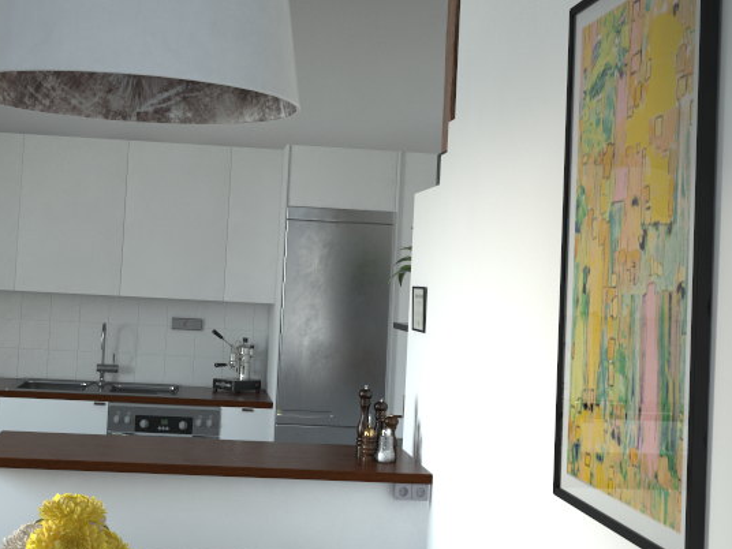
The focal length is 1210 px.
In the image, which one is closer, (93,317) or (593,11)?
(593,11)

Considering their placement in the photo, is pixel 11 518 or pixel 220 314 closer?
pixel 11 518

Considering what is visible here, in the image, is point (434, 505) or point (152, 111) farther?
point (434, 505)

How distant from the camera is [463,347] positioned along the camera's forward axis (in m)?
4.12

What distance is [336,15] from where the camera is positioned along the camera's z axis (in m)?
7.57

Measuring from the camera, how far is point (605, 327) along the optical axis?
2.65 meters

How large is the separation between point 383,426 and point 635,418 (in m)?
2.47

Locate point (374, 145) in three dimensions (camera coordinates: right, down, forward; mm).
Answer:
(55, -813, 7608)

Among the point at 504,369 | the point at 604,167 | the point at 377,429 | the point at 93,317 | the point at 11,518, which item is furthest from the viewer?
the point at 93,317

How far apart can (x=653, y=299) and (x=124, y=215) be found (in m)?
4.97

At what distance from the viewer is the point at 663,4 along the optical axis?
7.83 feet

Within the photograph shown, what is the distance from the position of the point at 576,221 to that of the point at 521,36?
35.5 inches

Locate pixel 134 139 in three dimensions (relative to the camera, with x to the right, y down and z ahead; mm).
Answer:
(-1432, -831, 7399)

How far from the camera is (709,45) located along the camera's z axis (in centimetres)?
218

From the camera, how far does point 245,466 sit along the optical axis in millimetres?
4446

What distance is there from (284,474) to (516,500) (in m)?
1.28

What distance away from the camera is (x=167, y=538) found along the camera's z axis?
14.6 feet

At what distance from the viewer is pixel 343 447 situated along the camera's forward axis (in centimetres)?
511

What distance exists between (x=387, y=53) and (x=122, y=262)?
7.05 ft

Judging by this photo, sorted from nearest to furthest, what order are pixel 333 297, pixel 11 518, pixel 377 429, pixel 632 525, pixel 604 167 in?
pixel 632 525, pixel 604 167, pixel 11 518, pixel 377 429, pixel 333 297

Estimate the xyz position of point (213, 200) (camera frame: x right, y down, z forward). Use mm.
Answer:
(-888, -434, 7009)

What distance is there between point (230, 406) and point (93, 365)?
44.0 inches

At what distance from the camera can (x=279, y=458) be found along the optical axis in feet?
15.4
